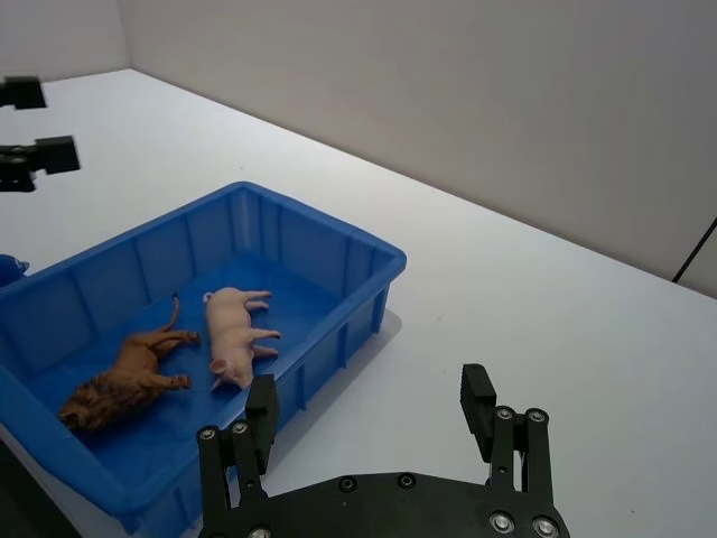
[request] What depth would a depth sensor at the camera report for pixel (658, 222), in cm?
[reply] 46.0 cm
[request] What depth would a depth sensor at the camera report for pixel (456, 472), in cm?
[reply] 28.2 cm
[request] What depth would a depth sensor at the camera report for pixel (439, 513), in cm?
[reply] 10.3 cm
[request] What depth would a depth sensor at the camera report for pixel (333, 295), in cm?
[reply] 39.7 cm
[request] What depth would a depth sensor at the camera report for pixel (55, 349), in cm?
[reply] 30.6 cm
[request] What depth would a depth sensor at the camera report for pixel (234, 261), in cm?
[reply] 42.0 cm
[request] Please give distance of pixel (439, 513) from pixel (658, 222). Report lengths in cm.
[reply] 47.7 cm
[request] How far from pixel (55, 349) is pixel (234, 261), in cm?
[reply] 16.1 cm
